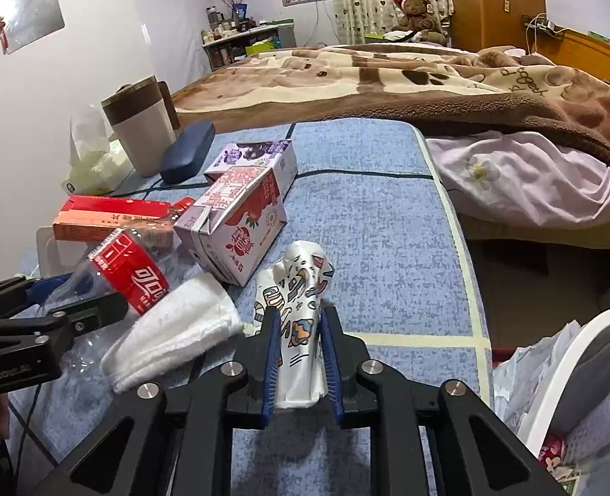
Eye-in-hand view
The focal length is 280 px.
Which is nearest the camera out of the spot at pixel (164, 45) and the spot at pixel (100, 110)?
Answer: Depth-wise, of the spot at pixel (164, 45) and the spot at pixel (100, 110), the nearer is the spot at pixel (100, 110).
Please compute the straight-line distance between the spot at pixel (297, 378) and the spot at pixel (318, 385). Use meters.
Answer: The 3D distance between the spot at pixel (297, 378) and the spot at pixel (318, 385) comes to 0.009 metres.
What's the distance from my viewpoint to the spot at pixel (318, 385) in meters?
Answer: Measured from the camera, the spot at pixel (318, 385) is 0.100 metres away.
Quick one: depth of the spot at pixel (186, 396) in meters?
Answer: In this image, the depth of the spot at pixel (186, 396) is roughly 0.067 metres.
